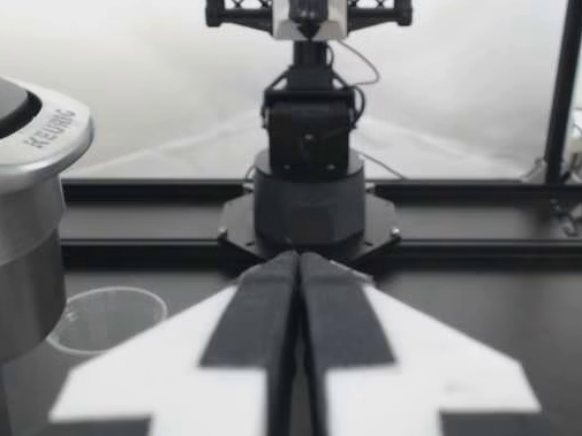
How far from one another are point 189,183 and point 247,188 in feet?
0.232

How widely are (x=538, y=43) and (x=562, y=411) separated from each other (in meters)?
0.495

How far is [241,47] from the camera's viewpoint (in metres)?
0.895

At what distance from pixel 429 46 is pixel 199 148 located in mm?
315

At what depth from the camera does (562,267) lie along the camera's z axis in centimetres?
72.6

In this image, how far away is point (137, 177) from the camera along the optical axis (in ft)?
3.093

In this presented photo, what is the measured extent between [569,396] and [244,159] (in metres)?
0.528

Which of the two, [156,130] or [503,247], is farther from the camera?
[156,130]

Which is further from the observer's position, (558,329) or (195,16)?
(195,16)

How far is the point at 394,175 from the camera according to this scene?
0.936 meters

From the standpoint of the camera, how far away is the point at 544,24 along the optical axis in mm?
867

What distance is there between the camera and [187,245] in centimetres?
75.1

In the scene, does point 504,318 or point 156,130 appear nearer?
point 504,318

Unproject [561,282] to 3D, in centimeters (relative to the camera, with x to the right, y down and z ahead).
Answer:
(26.2, 6.2, 70.2)

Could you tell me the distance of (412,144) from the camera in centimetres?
95.2

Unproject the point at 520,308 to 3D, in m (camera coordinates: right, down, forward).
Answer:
(0.210, 0.084, 0.666)

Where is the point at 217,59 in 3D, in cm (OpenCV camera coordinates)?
(-8.9, -19.3, 90.2)

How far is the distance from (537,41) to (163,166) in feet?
1.611

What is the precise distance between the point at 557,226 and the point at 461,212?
0.105 m

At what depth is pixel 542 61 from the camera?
0.887 m

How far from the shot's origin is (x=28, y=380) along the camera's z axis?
60.6 centimetres
